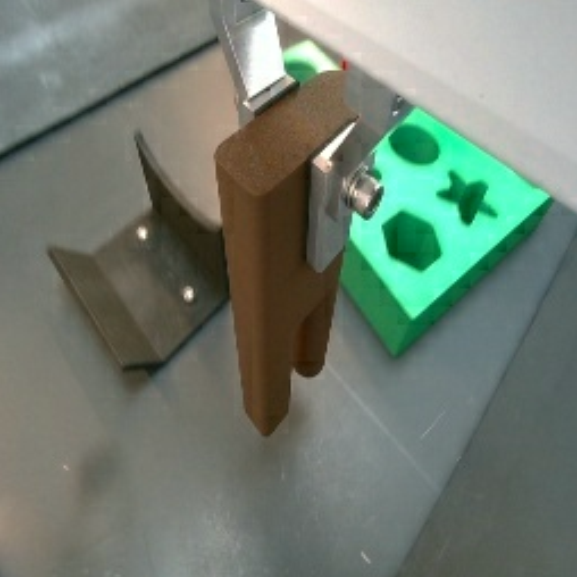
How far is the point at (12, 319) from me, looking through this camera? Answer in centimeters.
31 cm
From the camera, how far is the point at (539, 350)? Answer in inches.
12 in
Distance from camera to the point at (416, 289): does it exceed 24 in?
no
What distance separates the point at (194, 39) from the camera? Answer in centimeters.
51 cm
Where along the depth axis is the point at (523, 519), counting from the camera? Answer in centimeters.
22 cm
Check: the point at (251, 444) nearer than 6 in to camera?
no
